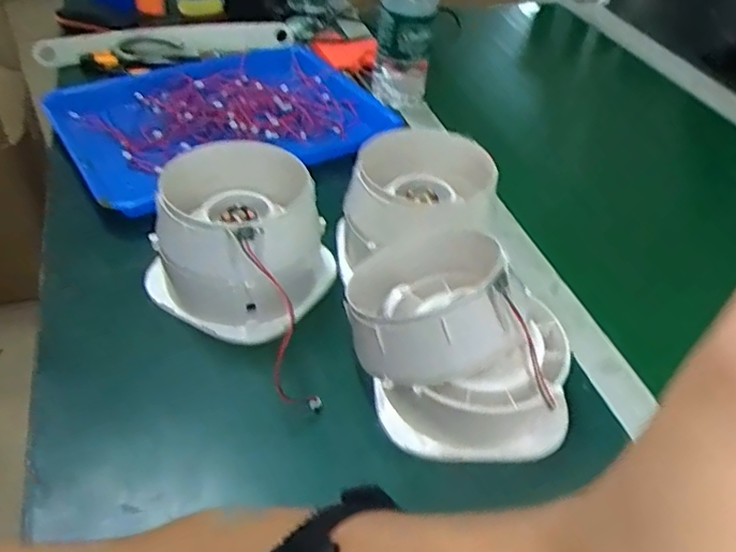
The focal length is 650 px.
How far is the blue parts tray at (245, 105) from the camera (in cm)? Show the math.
Edge pixels: (79, 175), (388, 108)
True size: about 36.6 cm
Size in pixels = sqrt((388 - 79)^2 + (175 - 108)^2) = 316 px
Depth = focal length * true size / size in pixels = 650 * 36.6 / 316 = 75.3 cm
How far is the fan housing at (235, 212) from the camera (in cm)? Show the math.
Edge pixels: (240, 140), (240, 344)
True size: about 16.5 cm
Size in pixels = 344 - 140 = 204 px
Depth = focal length * true size / size in pixels = 650 * 16.5 / 204 = 52.6 cm
